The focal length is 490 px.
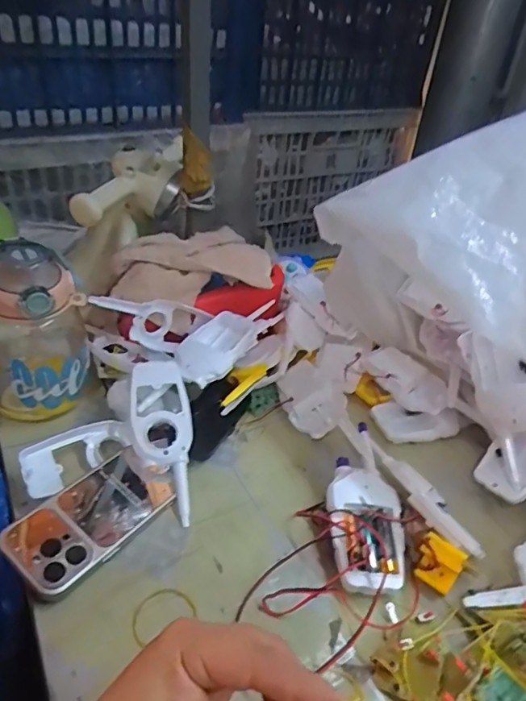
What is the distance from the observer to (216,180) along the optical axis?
1.046 m

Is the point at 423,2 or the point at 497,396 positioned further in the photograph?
the point at 423,2

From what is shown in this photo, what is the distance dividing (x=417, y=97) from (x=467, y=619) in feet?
4.515

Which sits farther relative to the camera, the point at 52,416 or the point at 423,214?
the point at 52,416

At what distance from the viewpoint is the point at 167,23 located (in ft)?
2.803

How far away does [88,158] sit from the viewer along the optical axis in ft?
3.007

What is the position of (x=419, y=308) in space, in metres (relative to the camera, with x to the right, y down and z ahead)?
(0.189, -0.051, 0.595)

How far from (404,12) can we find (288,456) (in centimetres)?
120.0

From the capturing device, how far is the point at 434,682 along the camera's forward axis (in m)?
0.344

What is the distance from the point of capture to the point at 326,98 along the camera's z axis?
1236mm

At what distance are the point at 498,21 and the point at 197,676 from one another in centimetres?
142.2

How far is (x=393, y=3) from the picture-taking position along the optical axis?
3.839 feet

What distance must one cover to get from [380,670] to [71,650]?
0.731ft

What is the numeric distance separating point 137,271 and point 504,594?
0.473 metres

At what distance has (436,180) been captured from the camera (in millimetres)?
419

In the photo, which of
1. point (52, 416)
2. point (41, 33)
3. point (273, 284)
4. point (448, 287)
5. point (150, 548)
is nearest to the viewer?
point (448, 287)

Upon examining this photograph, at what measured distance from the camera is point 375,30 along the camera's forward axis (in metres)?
1.190

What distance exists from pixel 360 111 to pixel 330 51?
19.5 centimetres

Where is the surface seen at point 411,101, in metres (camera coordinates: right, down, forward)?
(0.415, -0.693, 1.375)

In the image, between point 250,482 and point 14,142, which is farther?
point 14,142

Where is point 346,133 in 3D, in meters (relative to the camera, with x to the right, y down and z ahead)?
(0.221, -0.576, 1.309)

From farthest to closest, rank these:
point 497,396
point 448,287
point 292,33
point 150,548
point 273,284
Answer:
point 292,33
point 273,284
point 497,396
point 150,548
point 448,287

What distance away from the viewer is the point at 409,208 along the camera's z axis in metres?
0.406
